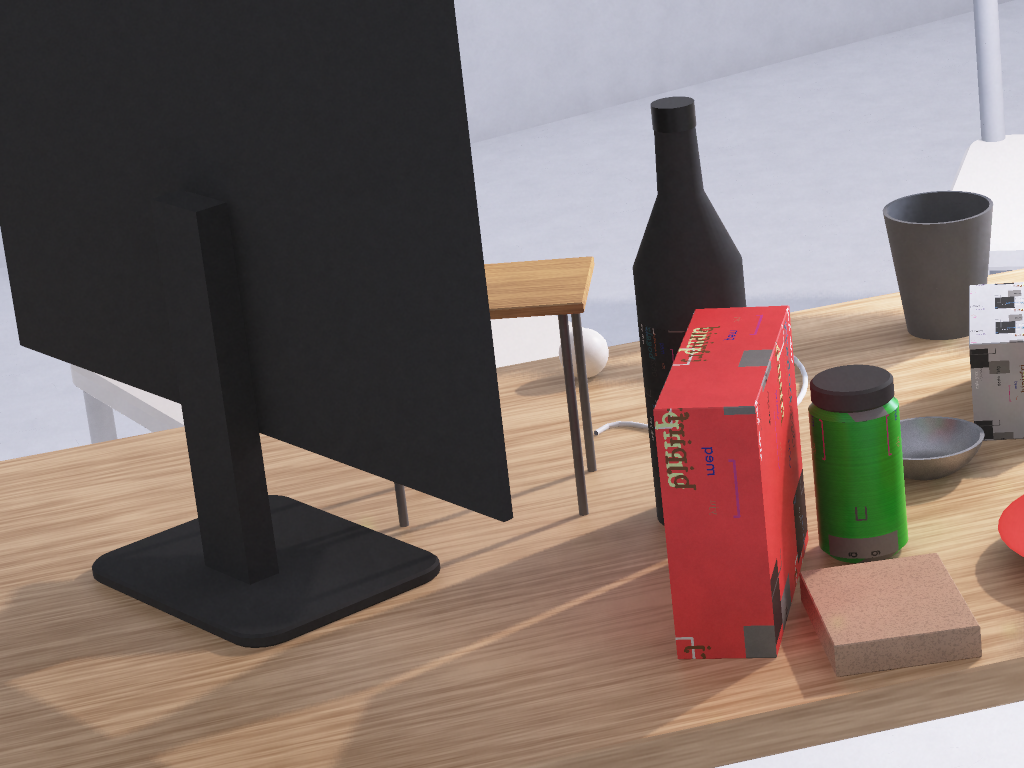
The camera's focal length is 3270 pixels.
The picture puts the box located at x=889, y=615 at a depth of two hundred seven centimetres.
The cup located at x=939, y=258 lies at a distance from the spot at x=326, y=412 of about sixty-two centimetres.
distance from the box located at x=889, y=615 to the monitor located at x=260, y=274 is roughly forty-seven centimetres
The spot at x=66, y=142 appears at a camera distance of two hundred thirty-three centimetres.
The camera is separated from the monitor located at x=260, y=274 by two hundred eighteen centimetres.
Ranking the cup located at x=939, y=258 and the spot at x=326, y=412 by depth, the farther comes out as the cup located at x=939, y=258.
